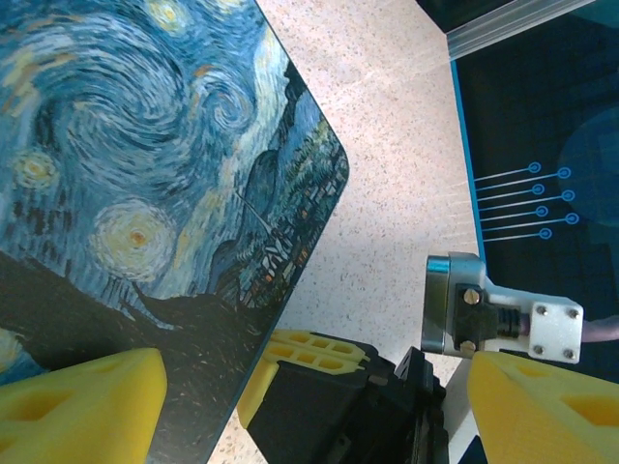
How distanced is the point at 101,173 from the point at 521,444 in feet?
0.37

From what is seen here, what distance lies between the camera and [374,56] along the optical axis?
1.372 feet

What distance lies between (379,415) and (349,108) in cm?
28.3

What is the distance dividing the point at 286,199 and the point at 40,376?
0.335 feet

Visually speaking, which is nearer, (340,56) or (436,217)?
(340,56)

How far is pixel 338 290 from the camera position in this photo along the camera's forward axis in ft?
0.99

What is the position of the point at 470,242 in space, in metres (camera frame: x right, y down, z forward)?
(0.253, 0.017, 0.589)

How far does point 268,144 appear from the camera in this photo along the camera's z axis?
0.15 metres

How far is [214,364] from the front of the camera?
12.0cm

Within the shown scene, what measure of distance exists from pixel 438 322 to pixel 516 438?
76 mm

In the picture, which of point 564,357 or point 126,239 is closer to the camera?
point 126,239

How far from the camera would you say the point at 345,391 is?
153 millimetres

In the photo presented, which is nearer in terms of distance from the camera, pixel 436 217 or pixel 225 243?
pixel 225 243

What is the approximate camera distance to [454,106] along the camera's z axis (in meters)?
0.63

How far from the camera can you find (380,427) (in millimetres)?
153

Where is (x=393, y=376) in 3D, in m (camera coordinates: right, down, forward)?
(0.038, 0.065, 0.169)

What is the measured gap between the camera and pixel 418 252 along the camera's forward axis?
1.416ft

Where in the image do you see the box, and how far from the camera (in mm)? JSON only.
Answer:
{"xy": [145, 145], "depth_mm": 108}
